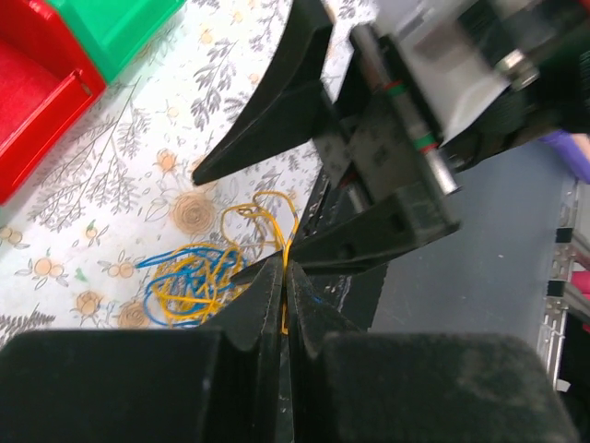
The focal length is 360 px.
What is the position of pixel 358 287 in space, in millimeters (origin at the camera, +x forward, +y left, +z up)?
(435, -85, -75)

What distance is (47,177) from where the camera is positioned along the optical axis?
28.7 centimetres

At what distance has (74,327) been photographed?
0.948ft

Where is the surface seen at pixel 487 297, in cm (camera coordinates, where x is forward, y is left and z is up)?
(56.2, -31.2, -11.4)

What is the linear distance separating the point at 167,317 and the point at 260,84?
22.9 cm

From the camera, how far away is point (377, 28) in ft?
0.494

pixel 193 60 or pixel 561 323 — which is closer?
pixel 193 60

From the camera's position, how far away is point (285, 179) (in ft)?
1.302

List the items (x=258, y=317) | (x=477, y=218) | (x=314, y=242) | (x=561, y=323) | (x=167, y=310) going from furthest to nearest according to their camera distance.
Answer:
(x=561, y=323)
(x=477, y=218)
(x=167, y=310)
(x=314, y=242)
(x=258, y=317)

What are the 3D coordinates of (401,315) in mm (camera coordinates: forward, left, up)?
(468, -148, -117)

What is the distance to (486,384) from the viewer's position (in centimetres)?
3.1

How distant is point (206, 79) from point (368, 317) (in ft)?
1.062

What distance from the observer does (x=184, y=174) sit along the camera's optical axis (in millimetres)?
343

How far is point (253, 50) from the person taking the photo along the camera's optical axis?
1.278ft

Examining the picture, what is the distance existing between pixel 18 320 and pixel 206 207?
173mm

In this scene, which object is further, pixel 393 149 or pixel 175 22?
pixel 175 22

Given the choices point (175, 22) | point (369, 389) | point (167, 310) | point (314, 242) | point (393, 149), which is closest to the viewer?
point (369, 389)

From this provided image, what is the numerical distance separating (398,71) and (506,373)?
0.136 meters

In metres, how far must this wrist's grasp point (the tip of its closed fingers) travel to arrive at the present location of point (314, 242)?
0.026

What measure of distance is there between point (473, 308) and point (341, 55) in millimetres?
410

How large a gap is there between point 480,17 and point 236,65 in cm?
32.5

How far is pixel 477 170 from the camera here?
574 millimetres

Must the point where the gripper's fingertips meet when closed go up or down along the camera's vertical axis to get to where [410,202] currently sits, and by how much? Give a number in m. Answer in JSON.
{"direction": "up", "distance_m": 0.026}

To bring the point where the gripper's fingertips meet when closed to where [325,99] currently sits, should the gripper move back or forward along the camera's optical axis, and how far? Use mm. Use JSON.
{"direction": "forward", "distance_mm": 45}

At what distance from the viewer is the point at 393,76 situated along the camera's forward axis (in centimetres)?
14.5

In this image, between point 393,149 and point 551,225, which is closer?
point 393,149

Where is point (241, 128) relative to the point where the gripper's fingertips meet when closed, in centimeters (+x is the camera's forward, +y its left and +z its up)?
(4.6, 2.4, 7.0)
